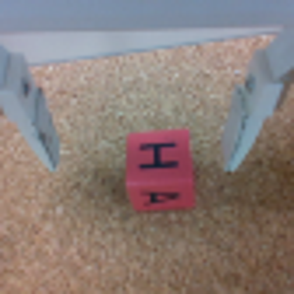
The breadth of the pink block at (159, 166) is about 0.033 meters.
